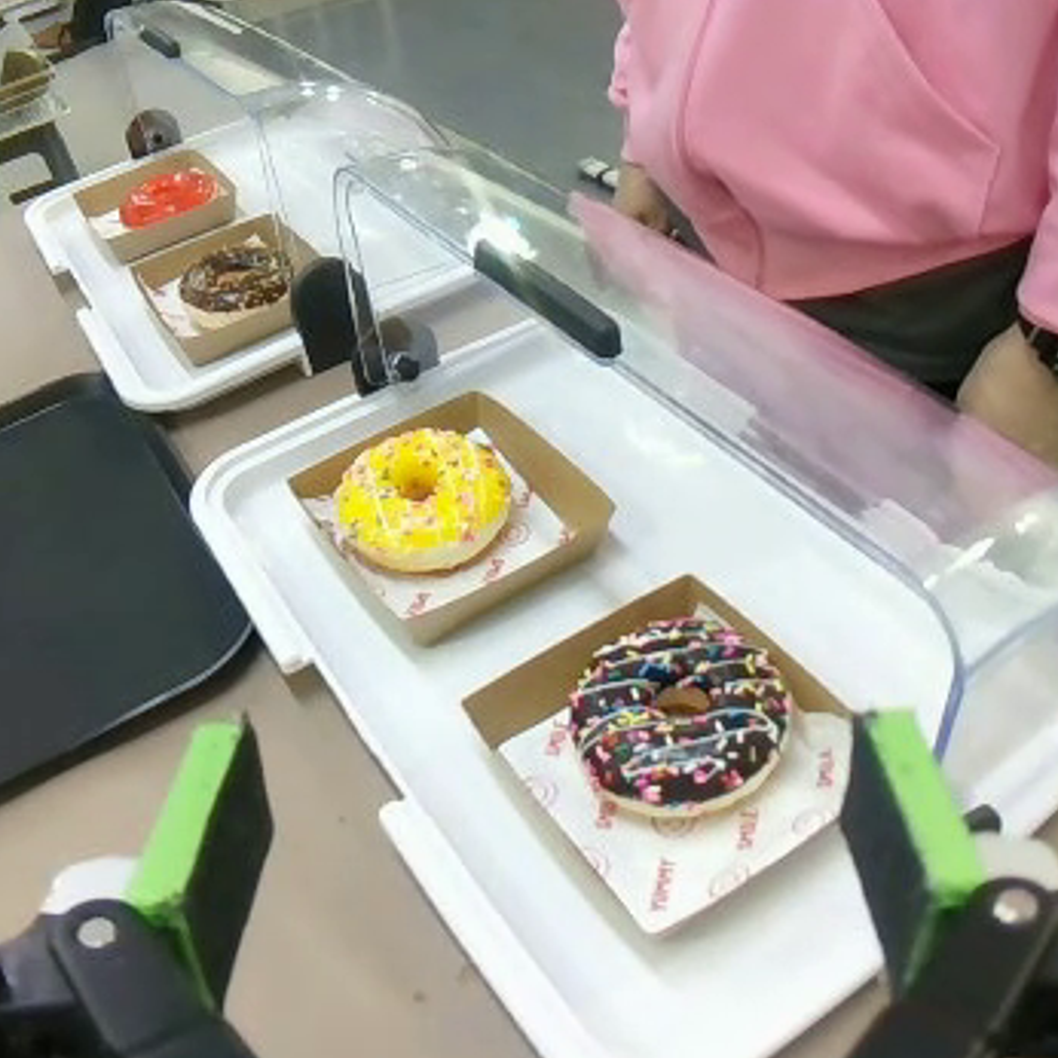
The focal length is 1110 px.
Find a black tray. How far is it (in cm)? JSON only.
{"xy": [25, 597], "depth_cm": 65.1}
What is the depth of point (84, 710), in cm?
56.0
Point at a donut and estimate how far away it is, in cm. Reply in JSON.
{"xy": [677, 704], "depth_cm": 44.7}
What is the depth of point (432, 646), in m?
0.538
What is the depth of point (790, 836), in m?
0.397
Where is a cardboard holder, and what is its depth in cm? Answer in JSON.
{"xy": [554, 481], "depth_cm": 59.1}
